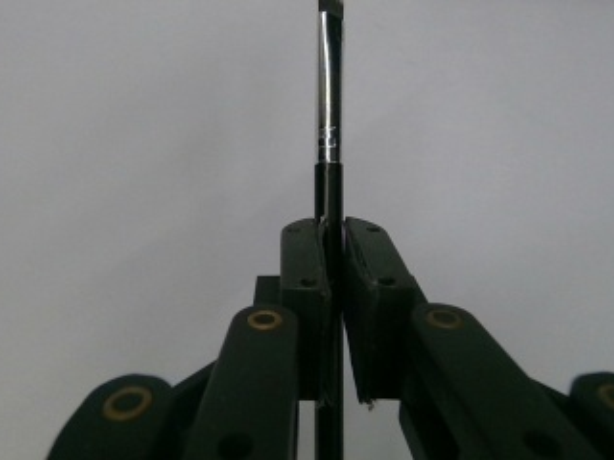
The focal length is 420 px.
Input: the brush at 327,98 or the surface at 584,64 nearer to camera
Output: I'd say the brush at 327,98.
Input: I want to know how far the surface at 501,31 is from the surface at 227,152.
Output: My estimate is 13.9 cm.
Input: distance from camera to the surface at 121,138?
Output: It's roughly 18.1 cm from the lens.
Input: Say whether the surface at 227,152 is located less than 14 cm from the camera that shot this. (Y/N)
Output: N
